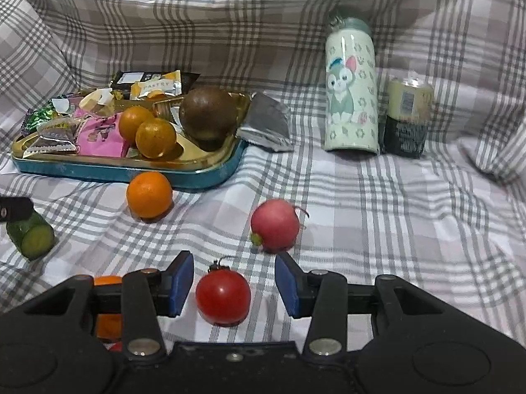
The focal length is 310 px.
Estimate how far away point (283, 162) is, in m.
0.322
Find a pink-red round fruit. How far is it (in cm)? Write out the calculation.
Location: (274, 226)
Edge pixels: (265, 252), (283, 199)
Size in pixels = sqrt((283 - 265)^2 + (252 - 199)^2) = 56 px
Actual size ≈ 4.2 cm
Distance from the camera = focal length * actual size / size in pixels = 310 * 4.2 / 56 = 23.2 cm
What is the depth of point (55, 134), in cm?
29.8
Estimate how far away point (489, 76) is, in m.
0.264
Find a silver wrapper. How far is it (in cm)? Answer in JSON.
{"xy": [267, 126], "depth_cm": 34.6}
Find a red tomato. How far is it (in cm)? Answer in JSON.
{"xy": [222, 298], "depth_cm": 17.2}
